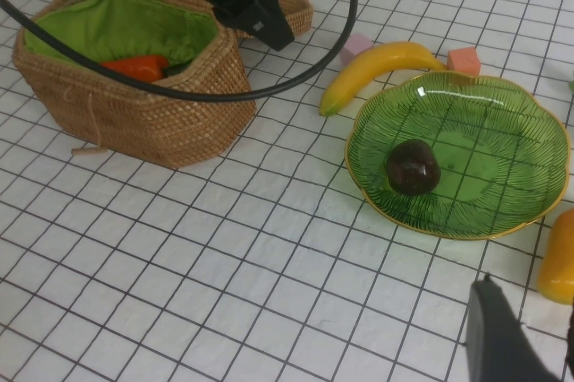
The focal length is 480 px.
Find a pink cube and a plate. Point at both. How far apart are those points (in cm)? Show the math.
Pink cube: at (357, 44), depth ≈ 67.8 cm
Plate: at (497, 138), depth ≈ 60.0 cm
Offset across the image ≈ 22.4 cm
Depth offset = 67.8 - 60.0 = 7.8 cm
Straight-line distance = √(offset across the image² + depth offset²) = √(22.4² + 7.8²) = 23.7 cm
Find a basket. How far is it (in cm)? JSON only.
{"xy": [171, 131], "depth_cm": 55.8}
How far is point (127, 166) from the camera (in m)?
0.620
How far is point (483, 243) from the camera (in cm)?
51.9
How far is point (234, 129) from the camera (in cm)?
62.4
